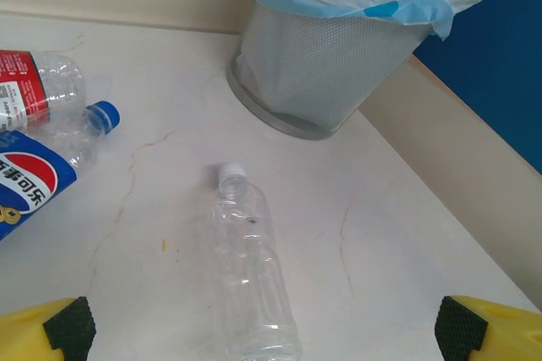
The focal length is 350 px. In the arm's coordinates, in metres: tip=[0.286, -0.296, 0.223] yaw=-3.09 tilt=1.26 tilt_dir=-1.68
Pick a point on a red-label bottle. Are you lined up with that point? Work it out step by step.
Red-label bottle: at (22, 87)
Where the gripper would land, going straight down: below the image
Gap right in the image ≈ -0.160 m
Gap up in the image ≈ 0.238 m
Image right, in the arm's axes = (cos(yaw), sin(yaw)) = (cos(-3.09), sin(-3.09)) = (-0.999, -0.052)
Image up, in the arm's axes = (-sin(yaw), cos(yaw)) = (0.052, -0.999)
Move = gap right × image right + gap up × image up = -0.160 × (-0.999, -0.052) + 0.238 × (0.052, -0.999) = (0.172, -0.229) m
Target = tip + move = (0.286, -0.296) + (0.172, -0.229) = (0.458, -0.525) m
Distance to move = √(0.172² + (-0.229)²) = 0.286 m
Lined up (within 0.02 m)? 0.286 ≥ 0.02, so no
